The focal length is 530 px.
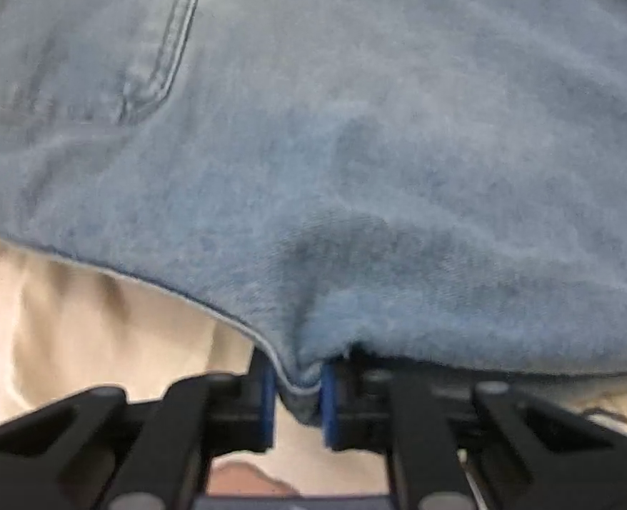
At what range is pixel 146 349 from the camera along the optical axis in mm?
187

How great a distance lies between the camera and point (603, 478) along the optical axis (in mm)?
60

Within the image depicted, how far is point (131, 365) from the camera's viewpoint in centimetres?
18.5

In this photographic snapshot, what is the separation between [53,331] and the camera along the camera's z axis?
0.186m

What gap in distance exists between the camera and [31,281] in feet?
0.616
